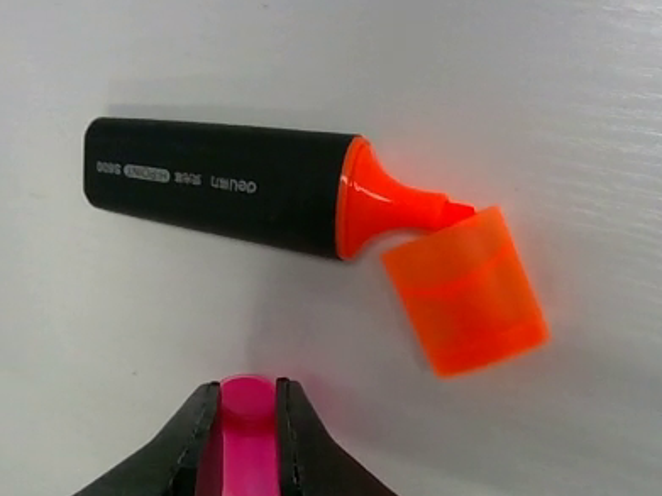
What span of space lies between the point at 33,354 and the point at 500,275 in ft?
0.475

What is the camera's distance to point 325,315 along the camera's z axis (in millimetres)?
167

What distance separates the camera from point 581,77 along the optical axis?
0.142 m

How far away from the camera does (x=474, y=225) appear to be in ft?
0.463

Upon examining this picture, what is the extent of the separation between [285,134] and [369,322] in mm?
49

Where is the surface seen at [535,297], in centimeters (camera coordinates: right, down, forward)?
(4.4, 1.1, 14.9)

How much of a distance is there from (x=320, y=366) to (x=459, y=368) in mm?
39

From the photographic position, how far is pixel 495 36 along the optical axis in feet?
0.479

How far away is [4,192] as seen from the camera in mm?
196

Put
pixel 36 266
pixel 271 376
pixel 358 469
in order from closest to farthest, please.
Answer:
pixel 358 469, pixel 271 376, pixel 36 266

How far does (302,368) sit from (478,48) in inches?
3.35

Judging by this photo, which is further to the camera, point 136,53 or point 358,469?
point 136,53

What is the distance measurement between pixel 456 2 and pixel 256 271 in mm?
77

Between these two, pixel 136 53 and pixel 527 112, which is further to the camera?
pixel 136 53

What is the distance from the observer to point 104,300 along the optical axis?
0.189m

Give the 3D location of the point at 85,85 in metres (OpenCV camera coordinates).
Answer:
(-0.067, -0.044, 0.181)

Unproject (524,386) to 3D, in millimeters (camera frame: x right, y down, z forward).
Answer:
(43, 32, 153)

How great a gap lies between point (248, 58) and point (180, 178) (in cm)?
3.3

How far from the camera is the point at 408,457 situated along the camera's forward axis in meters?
0.164

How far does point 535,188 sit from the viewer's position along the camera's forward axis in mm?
147

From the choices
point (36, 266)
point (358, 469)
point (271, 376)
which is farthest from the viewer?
point (36, 266)

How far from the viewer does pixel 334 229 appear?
0.148 m

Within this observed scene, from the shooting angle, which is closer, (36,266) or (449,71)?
(449,71)
